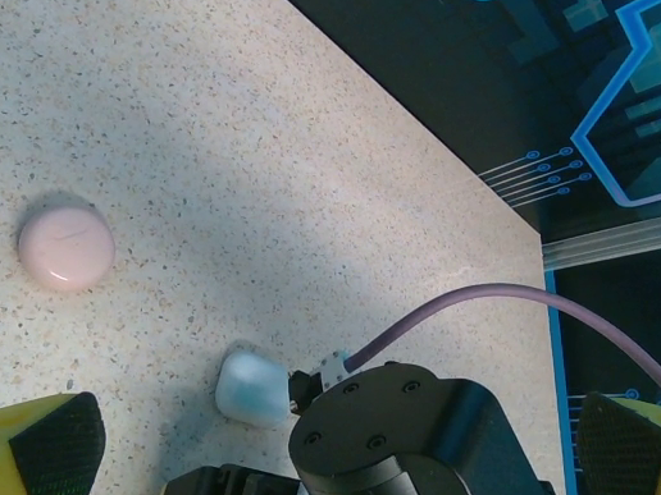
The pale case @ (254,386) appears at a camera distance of 339 mm.
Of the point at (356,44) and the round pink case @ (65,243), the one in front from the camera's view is the round pink case @ (65,243).
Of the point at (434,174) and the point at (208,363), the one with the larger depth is the point at (434,174).
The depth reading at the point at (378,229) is 526 mm.
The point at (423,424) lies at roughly 152 mm from the camera.
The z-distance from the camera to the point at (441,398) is 159 mm.
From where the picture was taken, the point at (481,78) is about 583 mm away.
